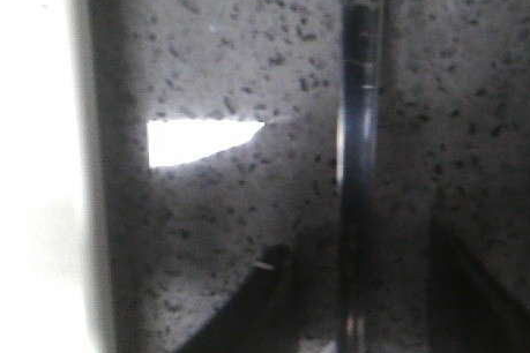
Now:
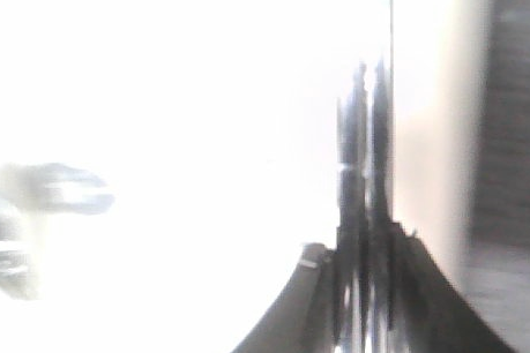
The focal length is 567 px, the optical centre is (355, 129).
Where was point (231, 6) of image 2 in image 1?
out of view
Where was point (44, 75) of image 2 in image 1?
out of view
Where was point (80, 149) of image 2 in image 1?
out of view
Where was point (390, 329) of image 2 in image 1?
moved
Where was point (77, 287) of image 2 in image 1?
out of view
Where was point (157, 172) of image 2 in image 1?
out of view
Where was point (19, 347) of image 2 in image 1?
out of view
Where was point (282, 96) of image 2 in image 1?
out of view
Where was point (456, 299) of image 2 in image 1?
on the gripper
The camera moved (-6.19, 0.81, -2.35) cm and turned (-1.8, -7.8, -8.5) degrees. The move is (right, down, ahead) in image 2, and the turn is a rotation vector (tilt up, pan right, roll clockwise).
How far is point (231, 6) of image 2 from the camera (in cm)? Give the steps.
In image 1: out of view, so can't triangulate
Depth ≈ 14.9 cm
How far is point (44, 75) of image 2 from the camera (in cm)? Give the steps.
In image 1: out of view, so can't triangulate
Depth ≈ 16.8 cm
